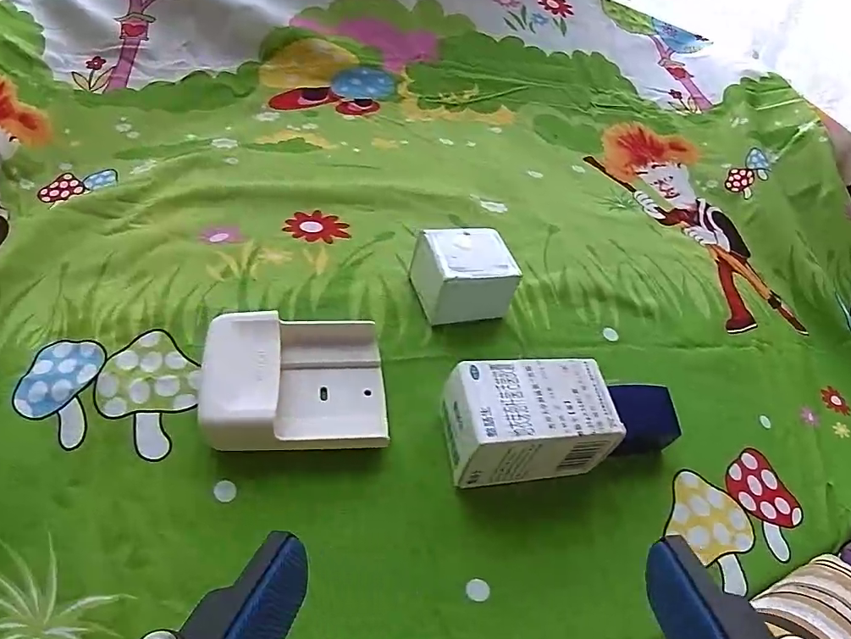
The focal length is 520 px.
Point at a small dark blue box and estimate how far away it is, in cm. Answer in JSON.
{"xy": [644, 417], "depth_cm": 24.9}
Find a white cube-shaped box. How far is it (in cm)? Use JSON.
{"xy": [464, 274], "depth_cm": 25.4}
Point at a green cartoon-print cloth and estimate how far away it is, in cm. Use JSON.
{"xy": [398, 531], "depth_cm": 20.9}
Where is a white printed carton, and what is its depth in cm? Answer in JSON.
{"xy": [530, 420], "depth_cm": 20.9}
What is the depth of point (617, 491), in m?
0.250
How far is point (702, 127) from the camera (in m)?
0.481
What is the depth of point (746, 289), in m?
0.394
